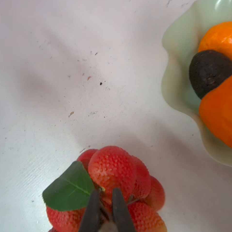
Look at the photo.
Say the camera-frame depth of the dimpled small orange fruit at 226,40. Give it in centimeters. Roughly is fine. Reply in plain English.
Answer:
Seen from the camera, the dimpled small orange fruit at 226,40 lies at a depth of 21cm.
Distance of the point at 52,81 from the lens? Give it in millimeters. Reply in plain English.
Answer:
The point at 52,81 lies at roughly 272mm from the camera.
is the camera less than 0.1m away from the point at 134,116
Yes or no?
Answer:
No.
